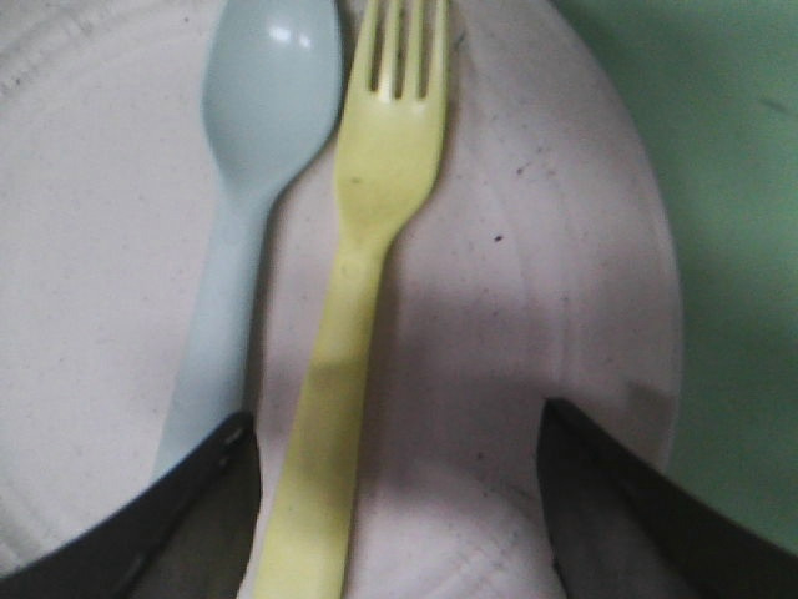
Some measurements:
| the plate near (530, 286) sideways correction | 2.9 cm right |
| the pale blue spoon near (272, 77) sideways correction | 3.1 cm left |
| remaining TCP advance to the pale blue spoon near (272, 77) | 5.1 cm |
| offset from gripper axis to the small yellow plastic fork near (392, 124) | 0.4 cm left, 5.6 cm up |
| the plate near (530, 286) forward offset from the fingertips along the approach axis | 4.0 cm |
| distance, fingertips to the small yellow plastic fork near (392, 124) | 7.3 cm |
